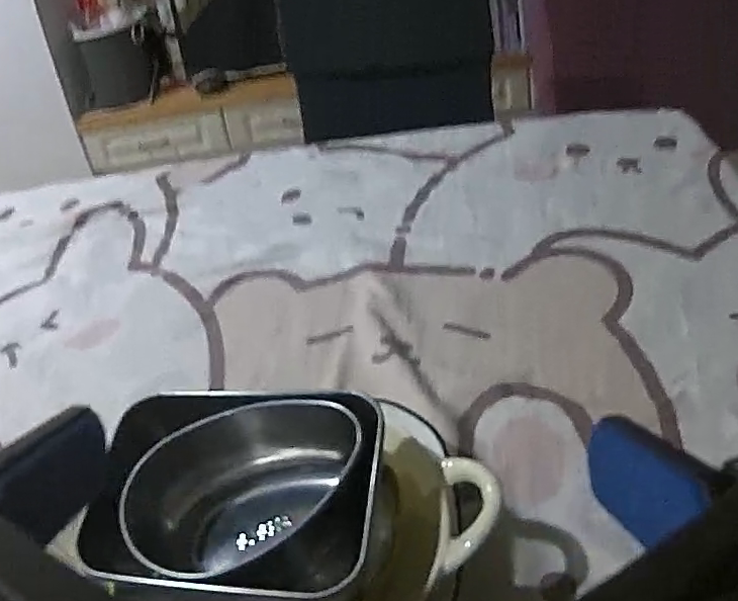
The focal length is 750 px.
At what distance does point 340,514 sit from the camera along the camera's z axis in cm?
30.4

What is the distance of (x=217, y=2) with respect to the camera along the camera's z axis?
7.098 feet

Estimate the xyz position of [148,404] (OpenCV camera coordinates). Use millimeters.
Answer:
(-110, 53, 366)

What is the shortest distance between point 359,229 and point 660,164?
0.927 ft

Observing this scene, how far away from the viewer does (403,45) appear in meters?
1.289

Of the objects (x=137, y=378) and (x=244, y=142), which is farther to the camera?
(x=244, y=142)

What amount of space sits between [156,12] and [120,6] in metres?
0.134

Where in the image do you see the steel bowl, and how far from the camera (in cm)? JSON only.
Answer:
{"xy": [239, 511], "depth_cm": 34.8}

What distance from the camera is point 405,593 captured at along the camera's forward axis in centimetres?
30.4

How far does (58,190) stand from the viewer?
31.51 inches

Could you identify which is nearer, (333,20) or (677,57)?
(333,20)

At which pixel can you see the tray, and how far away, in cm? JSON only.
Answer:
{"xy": [356, 531], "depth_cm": 30.1}

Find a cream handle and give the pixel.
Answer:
(476, 511)

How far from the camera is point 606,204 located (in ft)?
2.004

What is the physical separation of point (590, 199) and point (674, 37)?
5.025ft

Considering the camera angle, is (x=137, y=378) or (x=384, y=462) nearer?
(x=384, y=462)

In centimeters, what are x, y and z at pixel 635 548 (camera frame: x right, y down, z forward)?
(13.9, 13.1, 36.3)

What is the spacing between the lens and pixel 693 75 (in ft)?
6.319

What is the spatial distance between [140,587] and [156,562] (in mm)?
15

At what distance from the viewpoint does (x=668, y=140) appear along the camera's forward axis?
676 millimetres
